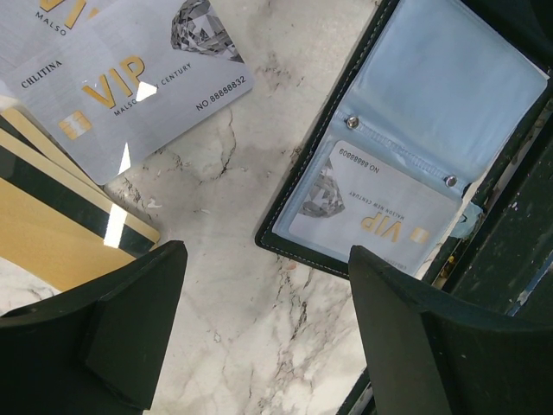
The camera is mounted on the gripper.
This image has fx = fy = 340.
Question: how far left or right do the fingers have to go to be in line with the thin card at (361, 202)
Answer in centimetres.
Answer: 5.1 cm right.

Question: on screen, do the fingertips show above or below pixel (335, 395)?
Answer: In the picture, the fingertips are above pixel (335, 395).

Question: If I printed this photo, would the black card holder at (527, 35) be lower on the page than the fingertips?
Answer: No.

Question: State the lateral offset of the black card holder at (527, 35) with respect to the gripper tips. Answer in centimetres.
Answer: My estimate is 12.9 cm right.

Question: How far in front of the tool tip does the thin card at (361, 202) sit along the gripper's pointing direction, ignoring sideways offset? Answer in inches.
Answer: Looks like 1.5 in.

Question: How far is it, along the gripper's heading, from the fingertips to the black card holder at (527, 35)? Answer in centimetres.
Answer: Estimated 9.2 cm.

